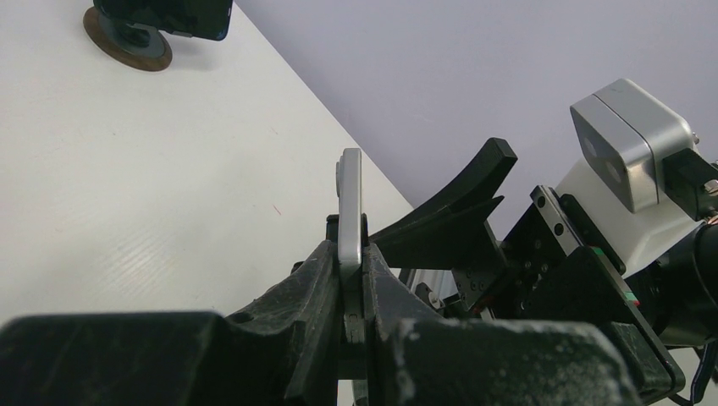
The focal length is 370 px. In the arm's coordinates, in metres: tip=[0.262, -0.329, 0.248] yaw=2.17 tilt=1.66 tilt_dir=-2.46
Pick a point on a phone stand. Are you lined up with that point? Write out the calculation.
Phone stand: at (138, 46)
Spot straight below the gripper: (140, 395)
Offset right in the image ~ -0.164 m
Offset up in the image ~ 0.346 m
Image right, in the arm's axes = (cos(yaw), sin(yaw)) = (cos(2.17), sin(2.17)) = (-0.564, 0.826)
Image up, in the arm's axes = (-sin(yaw), cos(yaw)) = (-0.826, -0.564)
Move = offset right * image right + offset up * image up = -0.164 * (-0.564, 0.826) + 0.346 * (-0.826, -0.564) = (-0.193, -0.331) m
Target = tip + move = (0.262, -0.329) + (-0.193, -0.331) = (0.069, -0.660) m
Distance to move = sqrt((-0.193)**2 + (-0.331)**2) = 0.383 m
Lined up (within 0.02 m)? 0.383 >= 0.02, so no
